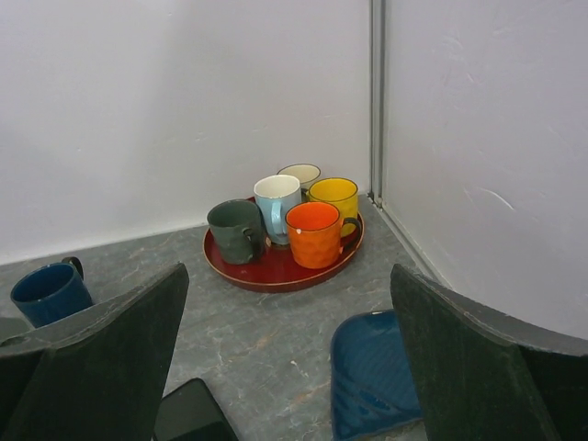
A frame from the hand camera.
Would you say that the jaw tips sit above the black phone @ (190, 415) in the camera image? Yes.
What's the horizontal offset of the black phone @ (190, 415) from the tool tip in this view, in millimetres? Roughly 116 mm to the left.
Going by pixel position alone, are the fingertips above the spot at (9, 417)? Yes.
